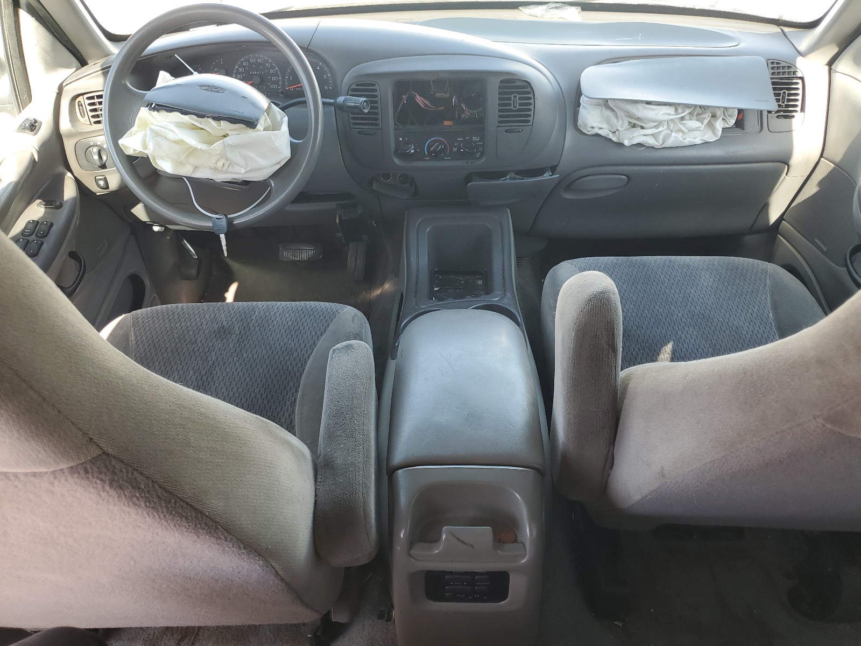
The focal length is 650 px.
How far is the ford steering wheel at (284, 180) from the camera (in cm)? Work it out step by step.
Edges: (217, 4), (217, 233)
Actual span ≈ 40.5 cm
Apparent span = 233 - 4 = 229 px
Distance from the camera = focal length * actual span / apparent span = 650 * 40.5 / 229 = 115.0 cm
